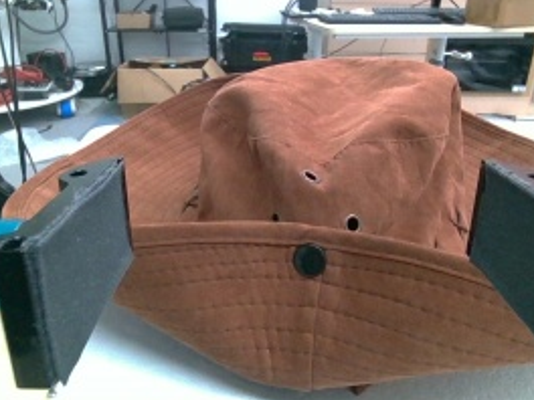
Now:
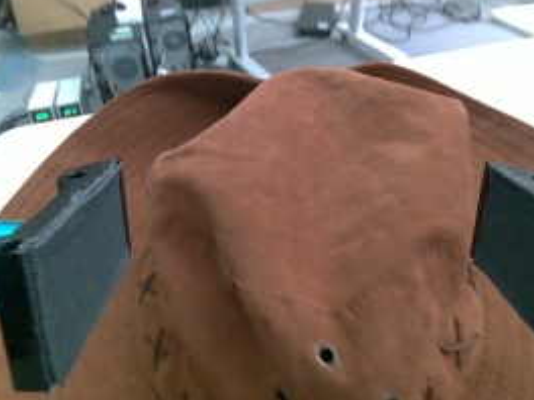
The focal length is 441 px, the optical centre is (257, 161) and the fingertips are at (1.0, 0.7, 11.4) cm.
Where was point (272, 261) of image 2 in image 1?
[285, 127]
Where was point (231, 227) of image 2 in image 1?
[260, 108]
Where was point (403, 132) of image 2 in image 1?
[401, 82]
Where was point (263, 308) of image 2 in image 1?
[272, 146]
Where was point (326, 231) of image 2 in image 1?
[329, 130]
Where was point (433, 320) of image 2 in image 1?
[399, 186]
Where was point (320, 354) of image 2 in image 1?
[306, 174]
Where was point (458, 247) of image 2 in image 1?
[427, 143]
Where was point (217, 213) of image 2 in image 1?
[252, 103]
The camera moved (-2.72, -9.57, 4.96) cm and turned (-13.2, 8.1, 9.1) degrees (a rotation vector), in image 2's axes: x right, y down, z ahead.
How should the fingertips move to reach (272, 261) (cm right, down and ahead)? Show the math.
Same point in image 1: (285, 127)
Lens distortion: small
Corrected for the turn = (285, 127) rotated by (13.2, -8.1, -9.1) degrees = (208, 22)
Shift in y = 22 - 261 = -239 px
Pixels from centre = 22 - 161 = -139 px
Depth = (focal length * move down - pixels from centre * move ahead) / shift = (441 * (-9.57) - (-139) * 4.96) / (-239) = (-4220.37 - (-689.44)) / (-239) = -3530.93 / (-239) = 14.8 cm
Right of the camera = (x - centre x) * depth / focal length = (272 - 257) * 14.8 / 441 = 0.5 cm
Down from the camera = (y - centre y) * depth / focal length = (261 - 161) * 14.8 / 441 = 3.4 cm
From the fingertips = (right, down, depth) - fingertips = (0.5, 3.4, 14.8) - (1.0, 0.7, 11.4) = (-0.5, 2.7, 3.4) cm
Is that point where the fingertips would close? no
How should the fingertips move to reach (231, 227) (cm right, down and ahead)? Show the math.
Same point in image 1: (260, 108)
Lens distortion: small
Corrected for the turn = (260, 108) rotated by (13.2, -8.1, -9.1) degrees = (178, 4)
Shift in y = 4 - 227 = -223 px
Pixels from centre = 4 - 161 = -157 px
Depth = (focal length * move down - pixels from centre * move ahead) / shift = (441 * (-9.57) - (-157) * 4.96) / (-223) = (-4220.37 - (-778.72)) / (-223) = -3441.65 / (-223) = 15.4 cm
Right of the camera = (x - centre x) * depth / focal length = (231 - 257) * 15.4 / 441 = -0.9 cm
Down from the camera = (y - centre y) * depth / focal length = (227 - 161) * 15.4 / 441 = 2.3 cm
From the fingertips = (right, down, depth) - fingertips = (-0.9, 2.3, 15.4) - (1.0, 0.7, 11.4) = (-1.9, 1.6, 4.0) cm
Is that point where the fingertips would close? no
